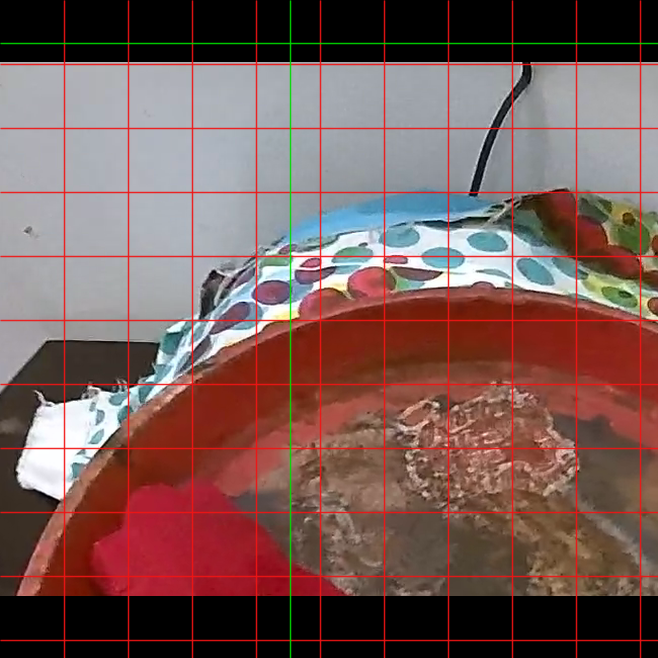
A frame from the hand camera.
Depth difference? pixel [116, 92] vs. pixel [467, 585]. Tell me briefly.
by 11.0in
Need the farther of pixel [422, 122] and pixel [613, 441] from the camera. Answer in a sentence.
It would be pixel [422, 122].
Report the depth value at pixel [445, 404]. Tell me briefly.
Estimated at 11.3in.
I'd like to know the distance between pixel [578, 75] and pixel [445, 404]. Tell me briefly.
10.1in
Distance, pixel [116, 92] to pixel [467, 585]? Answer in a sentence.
My estimate is 18.5in.
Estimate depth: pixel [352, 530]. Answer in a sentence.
I'd estimate 9.2in.
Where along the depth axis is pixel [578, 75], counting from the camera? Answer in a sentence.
I'd estimate 14.7in.
